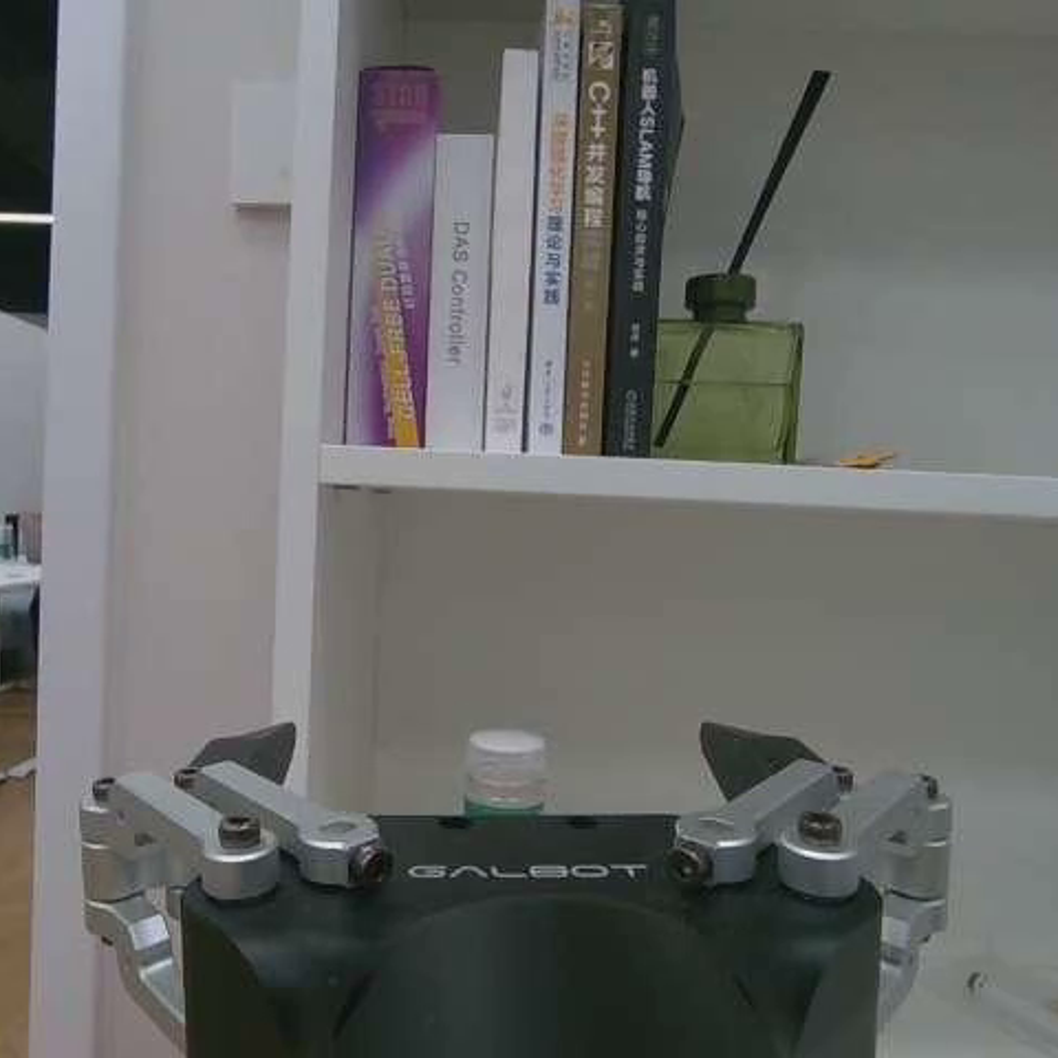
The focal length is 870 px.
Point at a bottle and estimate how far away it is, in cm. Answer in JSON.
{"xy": [508, 783], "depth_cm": 42.4}
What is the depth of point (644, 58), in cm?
43.7
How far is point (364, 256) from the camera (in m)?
0.46
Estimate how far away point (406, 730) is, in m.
0.65
